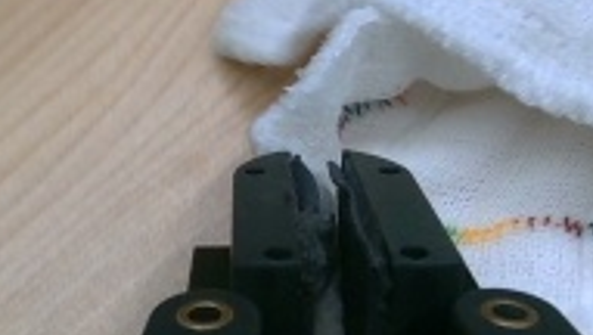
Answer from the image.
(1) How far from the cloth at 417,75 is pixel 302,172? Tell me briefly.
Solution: Roughly 2.4 cm.
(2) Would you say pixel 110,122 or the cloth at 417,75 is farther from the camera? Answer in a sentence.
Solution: Pixel 110,122 is further away.
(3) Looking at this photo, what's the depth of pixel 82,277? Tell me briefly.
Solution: 12.4 cm, roughly.
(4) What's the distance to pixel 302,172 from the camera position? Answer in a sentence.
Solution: That's 10.7 cm.
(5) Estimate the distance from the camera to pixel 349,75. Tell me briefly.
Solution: About 10.8 cm.
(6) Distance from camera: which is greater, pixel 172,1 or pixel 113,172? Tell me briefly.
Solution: Pixel 172,1, I'd say.
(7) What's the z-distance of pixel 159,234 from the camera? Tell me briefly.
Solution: Approximately 13.0 cm.
